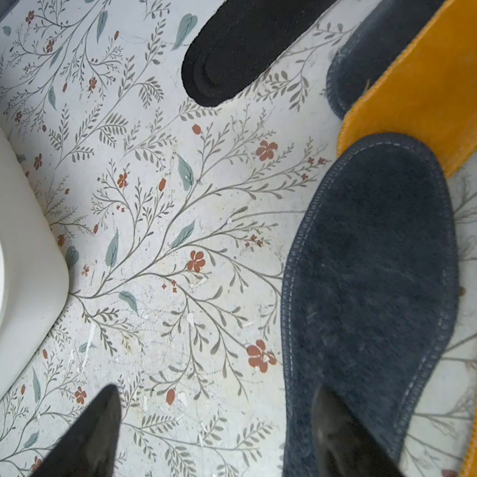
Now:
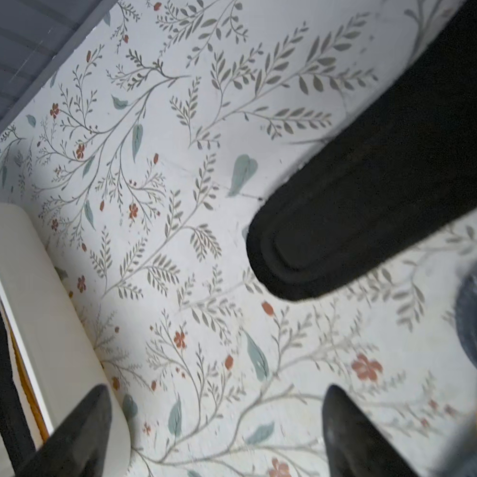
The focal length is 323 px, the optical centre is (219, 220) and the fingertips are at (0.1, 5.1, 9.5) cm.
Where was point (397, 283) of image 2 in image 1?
[291, 79]
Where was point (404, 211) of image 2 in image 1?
[295, 17]
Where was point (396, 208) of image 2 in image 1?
[290, 17]
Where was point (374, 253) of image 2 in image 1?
[273, 53]
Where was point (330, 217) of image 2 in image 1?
[245, 37]
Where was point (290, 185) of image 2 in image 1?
[215, 19]
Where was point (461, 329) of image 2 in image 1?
[330, 92]
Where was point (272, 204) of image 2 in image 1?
[202, 38]
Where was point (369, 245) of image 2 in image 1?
[270, 49]
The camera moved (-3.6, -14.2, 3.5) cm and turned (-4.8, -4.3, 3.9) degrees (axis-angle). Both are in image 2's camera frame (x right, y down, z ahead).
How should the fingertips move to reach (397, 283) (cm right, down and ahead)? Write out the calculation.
In image 1: (291, 79)
Lens distortion: small
With the camera's turn undone = (291, 79) rotated by (4.8, 4.3, -3.9) degrees = (309, 37)
Parallax in y = 37 − 283 = -246 px
Pixels from centre = 37 − 220 = -183 px
Depth = (focal length × move down − pixels from centre × move ahead) ÷ parallax = (323 × (-14.2) − (-183) × 3.5) ÷ (-246) = (-4586.6 − (-640.5)) ÷ (-246) = -3946.1 ÷ (-246) = 16.0 cm
Right of the camera = (x − centre x) × depth ÷ focal length = (397 − 219) × 16.0 ÷ 323 = 8.8 cm
Down from the camera = (y − centre y) × depth ÷ focal length = (283 − 220) × 16.0 ÷ 323 = 3.1 cm
From the fingertips = (right, down, depth) − fingertips = (8.8, 3.1, 16.0) − (0.1, 5.1, 9.5) = (8.7, -2.0, 6.5) cm
If I closed now, would that point be between the fingertips? no
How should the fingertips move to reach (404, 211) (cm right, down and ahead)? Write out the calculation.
In image 1: (295, 17)
Lens distortion: small
With the camera's turn undone = (295, 17) rotated by (4.8, 4.3, -3.9) degrees = (310, -34)
Parallax in y = -34 − 211 = -245 px
Pixels from centre = -34 − 220 = -254 px
Depth = (focal length × move down − pixels from centre × move ahead) ÷ parallax = (323 × (-14.2) − (-254) × 3.5) ÷ (-245) = (-4586.6 − (-889)) ÷ (-245) = -3697.6 ÷ (-245) = 15.1 cm
Right of the camera = (x − centre x) × depth ÷ focal length = (404 − 219) × 15.1 ÷ 323 = 8.6 cm
Down from the camera = (y − centre y) × depth ÷ focal length = (211 − 220) × 15.1 ÷ 323 = -0.4 cm
From the fingertips = (right, down, depth) − fingertips = (8.6, -0.4, 15.1) − (0.1, 5.1, 9.5) = (8.5, -5.5, 5.6) cm
If I closed now, would that point be between the fingertips? no
